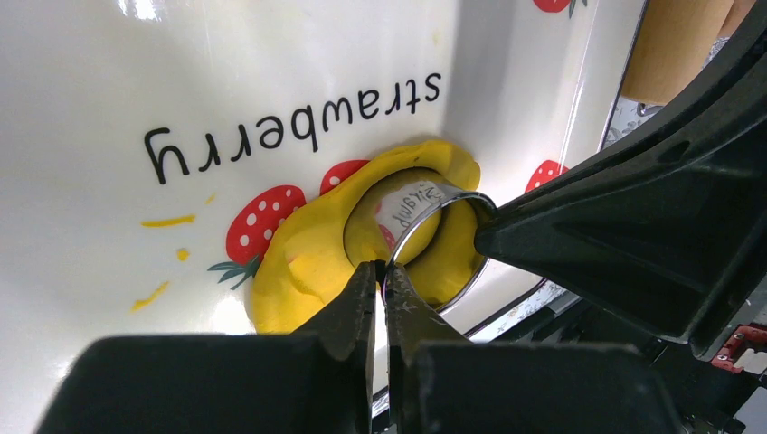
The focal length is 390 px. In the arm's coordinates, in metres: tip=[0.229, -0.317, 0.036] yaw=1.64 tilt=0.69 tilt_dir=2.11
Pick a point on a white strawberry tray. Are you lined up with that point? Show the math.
White strawberry tray: pixel (166, 94)
Going straight down, the gripper lands at: (358, 251)
Offset right in the picture ≈ -0.051 m
Offset up in the picture ≈ 0.070 m
Picture right, in the arm's axes = (cos(yaw), sin(yaw)) = (cos(1.64), sin(1.64)) = (-0.069, 0.998)
Picture up, in the arm's axes = (-sin(yaw), cos(yaw)) = (-0.998, -0.069)
Move = offset right × picture right + offset up × picture up = -0.051 × (-0.069, 0.998) + 0.070 × (-0.998, -0.069) = (-0.066, -0.056) m
Goal = tip + move = (0.229, -0.317) + (-0.066, -0.056) = (0.163, -0.373) m
Length of the move = √((-0.066)² + (-0.056)²) = 0.087 m
Lined up (within 0.02 m)? 0.087 ≥ 0.02, so no
